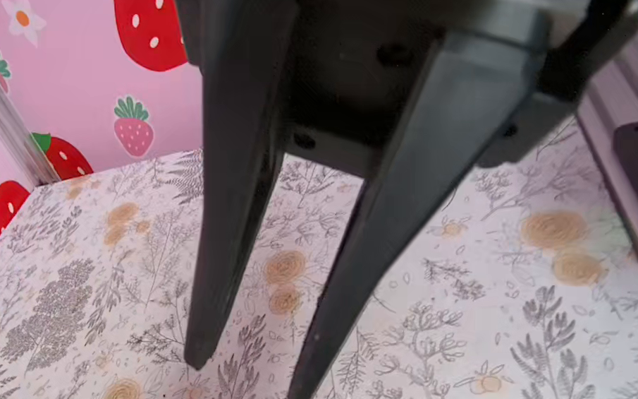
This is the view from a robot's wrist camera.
Could you estimate how far the point at x=161, y=318 is from the camera in cm? Number only. 41.7
Could you estimate how far the point at x=534, y=307 is from the camera in cm? Number only. 35.0
Could you estimate how far the point at x=38, y=342 is from the camera in cm? Number only. 42.6
Could you estimate how far the point at x=390, y=199 is from the camera in cm? Number only. 10.4
Could you estimate how far the point at x=396, y=198 is from the camera in cm? Number only. 10.4
Could you estimate how far the point at x=10, y=317 is from the camera in cm? Number only. 47.0
camera to the point at x=91, y=113 distance pls
Report lengths in cm. Number only. 71.2
